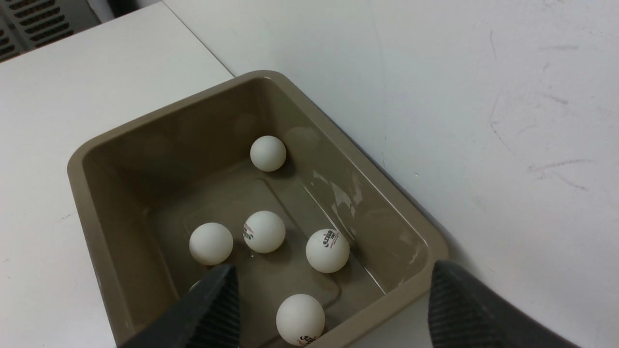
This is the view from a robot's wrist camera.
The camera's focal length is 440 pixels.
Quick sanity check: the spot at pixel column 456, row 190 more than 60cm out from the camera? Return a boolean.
false
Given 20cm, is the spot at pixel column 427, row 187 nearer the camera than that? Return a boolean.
false
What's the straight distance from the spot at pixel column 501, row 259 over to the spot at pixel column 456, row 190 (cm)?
5.5cm
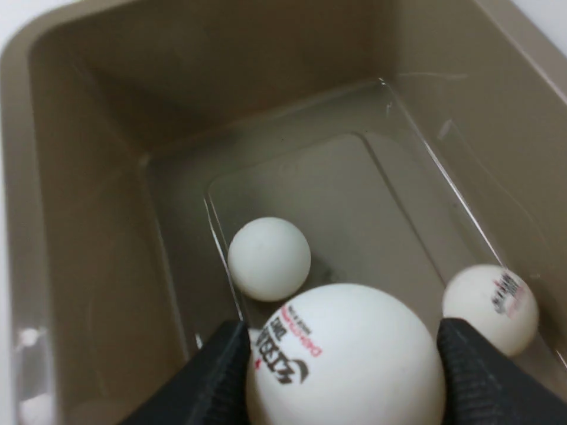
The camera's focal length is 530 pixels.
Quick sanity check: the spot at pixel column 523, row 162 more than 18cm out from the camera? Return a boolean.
true
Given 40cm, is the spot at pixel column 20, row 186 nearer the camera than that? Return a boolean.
true
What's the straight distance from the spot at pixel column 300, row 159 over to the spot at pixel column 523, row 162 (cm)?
12.9cm
